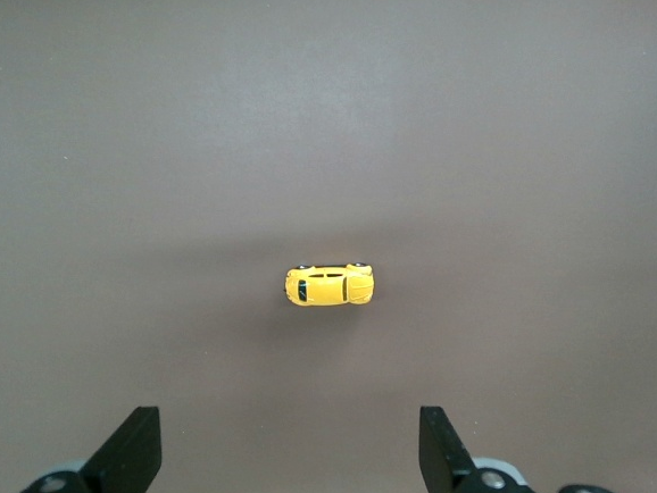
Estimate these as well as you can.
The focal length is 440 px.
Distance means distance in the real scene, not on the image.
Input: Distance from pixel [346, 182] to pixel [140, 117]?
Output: I'd say 24.8 cm.
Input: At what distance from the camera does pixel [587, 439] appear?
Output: Somewhere near 60.9 cm.
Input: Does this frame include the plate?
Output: No.
